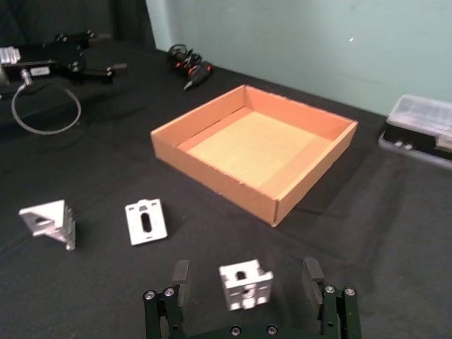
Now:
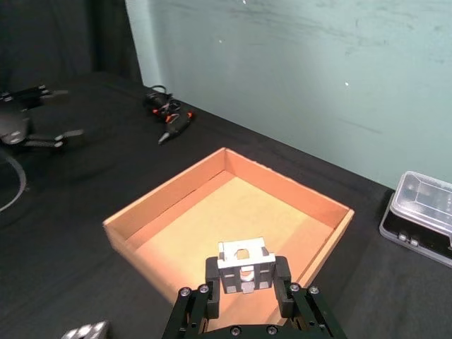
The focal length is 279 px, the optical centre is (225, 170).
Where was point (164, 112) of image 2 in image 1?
[187, 65]
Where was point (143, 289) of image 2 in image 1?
[185, 182]
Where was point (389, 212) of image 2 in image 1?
[387, 125]
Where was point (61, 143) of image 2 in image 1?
[111, 72]
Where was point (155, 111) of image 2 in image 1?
[178, 64]
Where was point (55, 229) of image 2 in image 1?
[107, 148]
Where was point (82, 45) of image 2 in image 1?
[103, 16]
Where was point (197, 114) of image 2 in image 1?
[214, 70]
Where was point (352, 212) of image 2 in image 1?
[355, 122]
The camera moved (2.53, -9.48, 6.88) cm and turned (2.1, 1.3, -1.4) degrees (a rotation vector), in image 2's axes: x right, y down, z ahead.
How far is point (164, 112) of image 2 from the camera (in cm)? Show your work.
In image 1: (187, 65)
Lens distortion: small
Without the rotation = (187, 65) rotated by (-2.1, -1.3, 1.4) degrees = (184, 75)
Disparity in y = 75 − 112 = -37 px
Pixels from centre = 75 − 170 = -95 px
Depth = (focal length × move down − pixels from centre × move ahead) / disparity = (279 × (-9.48) − (-95) × 6.88) / (-37) = (-2644.92 − (-653.6)) / (-37) = -1991.32 / (-37) = 53.8 cm
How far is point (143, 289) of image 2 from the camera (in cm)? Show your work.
In image 1: (185, 182)
Lens distortion: small
Without the rotation = (185, 182) rotated by (-2.1, -1.3, 1.4) degrees = (178, 191)
Disparity in y = 191 − 289 = -98 px
Pixels from centre = 191 − 170 = 21 px
Depth = (focal length × move down − pixels from centre × move ahead) / disparity = (279 × (-9.48) − 21 × 6.88) / (-98) = (-2644.92 − 144.48) / (-98) = -2789.4 / (-98) = 28.5 cm
